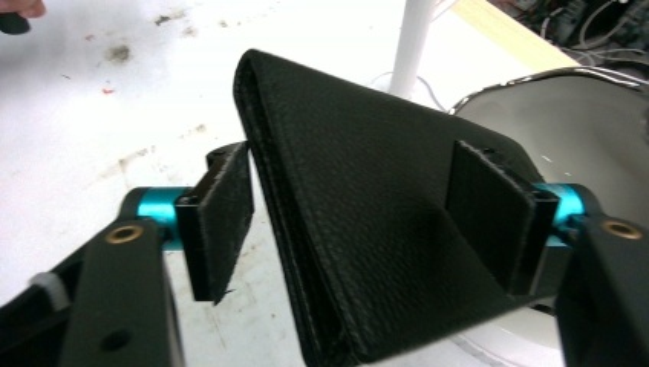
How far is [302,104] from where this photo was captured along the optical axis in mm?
108

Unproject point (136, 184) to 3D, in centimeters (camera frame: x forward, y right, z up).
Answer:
(26.2, -14.8, -0.1)

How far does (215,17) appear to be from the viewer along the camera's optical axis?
1.229 feet

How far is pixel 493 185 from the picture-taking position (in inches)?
3.25

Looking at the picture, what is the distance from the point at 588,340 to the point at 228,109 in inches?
11.46

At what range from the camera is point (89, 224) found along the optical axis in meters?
0.246

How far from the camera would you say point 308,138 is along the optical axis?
0.100 metres

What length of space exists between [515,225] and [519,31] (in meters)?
0.357

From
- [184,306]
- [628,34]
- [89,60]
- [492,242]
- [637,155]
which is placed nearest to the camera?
[492,242]

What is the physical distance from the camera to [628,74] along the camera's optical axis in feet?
3.940

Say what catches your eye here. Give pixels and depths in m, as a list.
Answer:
- black leather wallet [368, 205]: 0.093 m

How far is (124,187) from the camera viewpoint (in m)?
0.261

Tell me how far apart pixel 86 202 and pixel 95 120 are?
8.8 cm

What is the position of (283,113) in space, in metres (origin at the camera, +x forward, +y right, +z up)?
(0.101, -0.012, 0.021)

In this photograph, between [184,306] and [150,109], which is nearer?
[184,306]

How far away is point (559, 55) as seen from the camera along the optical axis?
1.063 ft

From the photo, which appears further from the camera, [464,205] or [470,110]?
[470,110]

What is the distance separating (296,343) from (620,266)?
177 millimetres
